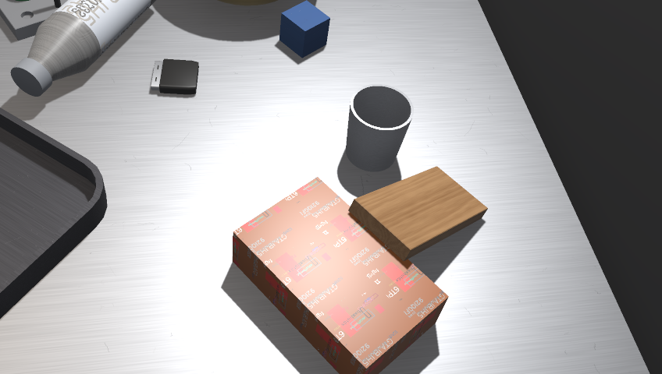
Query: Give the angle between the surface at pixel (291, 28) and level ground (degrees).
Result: 90
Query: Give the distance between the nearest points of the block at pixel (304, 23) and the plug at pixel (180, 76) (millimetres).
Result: 88
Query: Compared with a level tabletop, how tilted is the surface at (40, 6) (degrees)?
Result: 0
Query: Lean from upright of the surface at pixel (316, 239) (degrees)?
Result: 90
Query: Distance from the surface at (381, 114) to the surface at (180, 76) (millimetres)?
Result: 182
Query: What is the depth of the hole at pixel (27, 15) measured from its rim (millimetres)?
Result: 4
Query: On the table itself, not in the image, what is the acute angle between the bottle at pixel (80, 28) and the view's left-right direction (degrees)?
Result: 67
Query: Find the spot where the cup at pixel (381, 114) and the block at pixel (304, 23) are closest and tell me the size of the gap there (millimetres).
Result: 105
